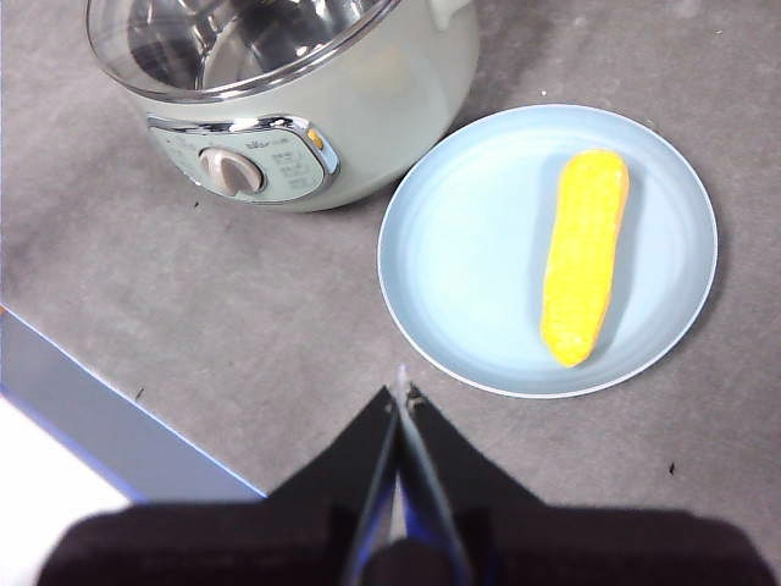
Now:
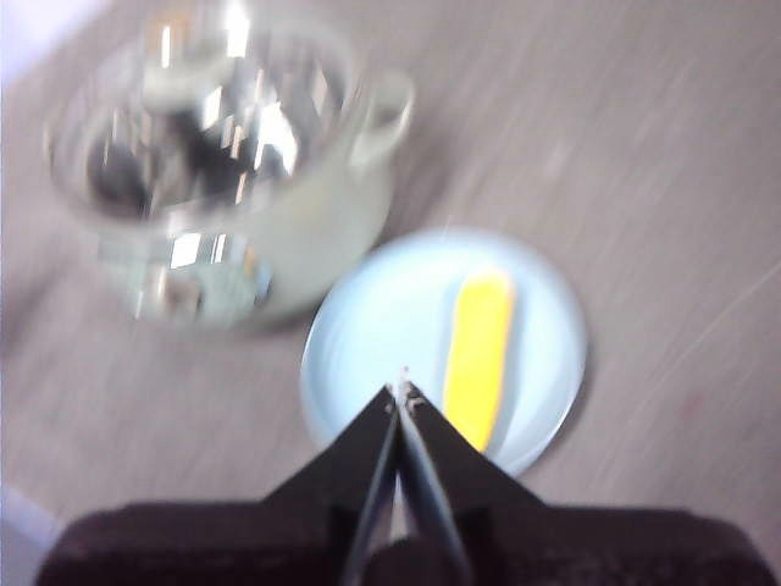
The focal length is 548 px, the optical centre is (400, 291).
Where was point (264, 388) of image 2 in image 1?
[336, 276]
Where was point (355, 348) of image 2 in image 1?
[435, 236]
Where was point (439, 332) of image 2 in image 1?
[533, 220]
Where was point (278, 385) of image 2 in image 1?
[352, 273]
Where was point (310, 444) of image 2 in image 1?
[388, 339]
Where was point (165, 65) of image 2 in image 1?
out of view
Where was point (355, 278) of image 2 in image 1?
[437, 155]
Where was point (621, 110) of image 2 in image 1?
out of view
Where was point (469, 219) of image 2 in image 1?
[573, 81]
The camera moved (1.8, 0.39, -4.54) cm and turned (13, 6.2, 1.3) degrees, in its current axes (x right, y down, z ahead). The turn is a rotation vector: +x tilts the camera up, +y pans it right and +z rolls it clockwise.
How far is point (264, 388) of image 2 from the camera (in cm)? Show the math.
Same point in image 1: (336, 276)
Lens distortion: small
Corrected for the turn = (336, 276) rotated by (-13, -6.2, -1.3) degrees = (274, 405)
Disparity in y = 405 - 388 = 17 px
Pixels from centre = 405 - 291 = 114 px
Depth = (focal length * move down - pixels from centre * move ahead) / disparity = (548 * 0.39 - 114 * (-4.54)) / 17 = (213.72 - (-517.56)) / 17 = 731.28 / 17 = 43.0 cm
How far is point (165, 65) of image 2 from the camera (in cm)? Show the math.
Same point in image 1: out of view, so can't triangulate
Estimated depth ≈ 37.8 cm
